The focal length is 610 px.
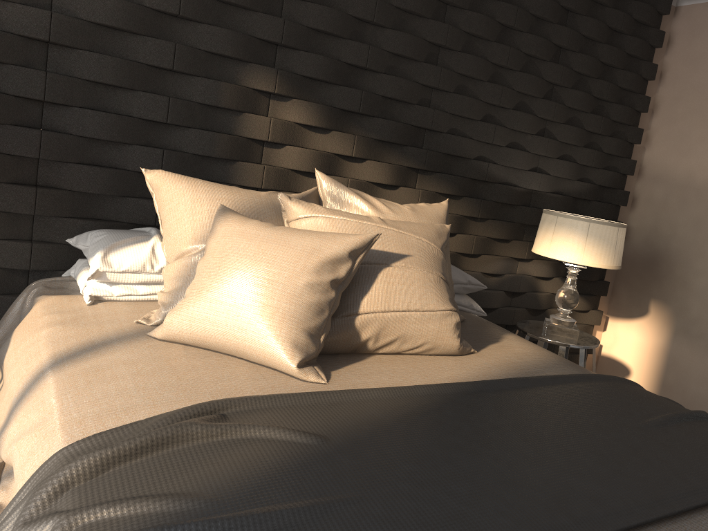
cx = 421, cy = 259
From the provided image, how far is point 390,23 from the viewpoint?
2.75m

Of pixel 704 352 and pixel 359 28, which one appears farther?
pixel 704 352

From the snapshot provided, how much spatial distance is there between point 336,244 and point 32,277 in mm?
1310

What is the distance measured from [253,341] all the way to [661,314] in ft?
9.88

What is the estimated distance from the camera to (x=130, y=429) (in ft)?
3.77

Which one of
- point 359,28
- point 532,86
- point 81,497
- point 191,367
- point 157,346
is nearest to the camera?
point 81,497

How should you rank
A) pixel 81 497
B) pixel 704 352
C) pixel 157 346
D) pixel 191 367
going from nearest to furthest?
pixel 81 497
pixel 191 367
pixel 157 346
pixel 704 352

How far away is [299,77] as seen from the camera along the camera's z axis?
2.58 meters

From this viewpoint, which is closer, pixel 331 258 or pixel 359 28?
pixel 331 258

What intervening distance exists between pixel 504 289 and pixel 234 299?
2.16 m

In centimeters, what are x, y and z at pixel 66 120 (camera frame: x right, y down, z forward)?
(-126, -49, 216)

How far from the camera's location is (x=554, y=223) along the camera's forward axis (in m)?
3.04

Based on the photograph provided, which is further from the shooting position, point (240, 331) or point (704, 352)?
point (704, 352)

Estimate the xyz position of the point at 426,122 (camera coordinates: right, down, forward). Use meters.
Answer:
(0.03, -0.67, 2.95)

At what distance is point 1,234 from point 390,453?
5.72 ft

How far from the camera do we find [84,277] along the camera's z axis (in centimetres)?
199

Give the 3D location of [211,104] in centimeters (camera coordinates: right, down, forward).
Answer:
(-82, -61, 239)

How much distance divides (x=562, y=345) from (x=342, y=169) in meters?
1.38

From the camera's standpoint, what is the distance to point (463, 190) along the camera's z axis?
3.17 m

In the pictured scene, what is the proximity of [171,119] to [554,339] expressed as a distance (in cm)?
203

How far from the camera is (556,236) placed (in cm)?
302

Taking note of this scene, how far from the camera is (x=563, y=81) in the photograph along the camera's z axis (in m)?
3.38

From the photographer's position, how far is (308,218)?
1.91m
